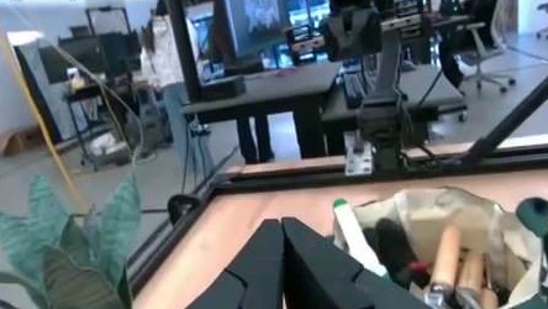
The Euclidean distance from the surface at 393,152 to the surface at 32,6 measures 5739 millimetres.
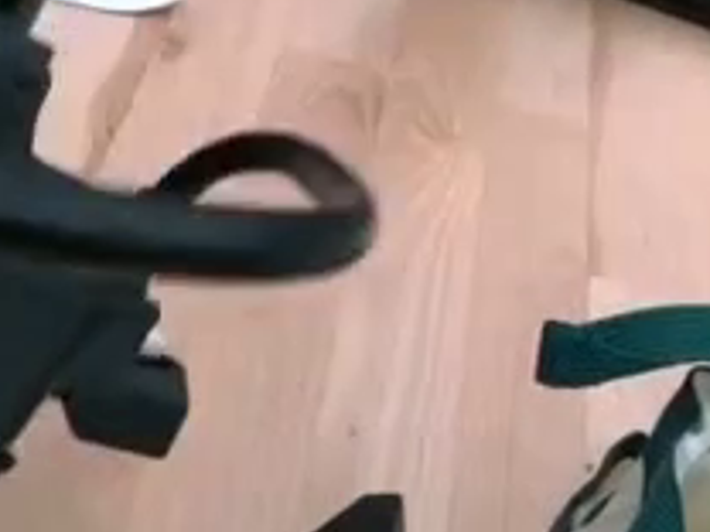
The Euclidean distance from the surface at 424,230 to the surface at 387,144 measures 47 millimetres.
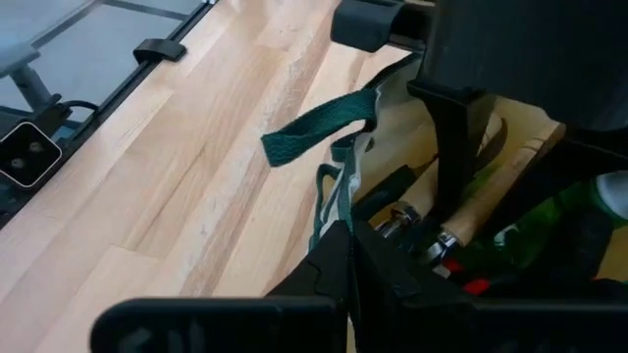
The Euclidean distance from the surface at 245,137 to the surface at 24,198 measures 193 millimetres.
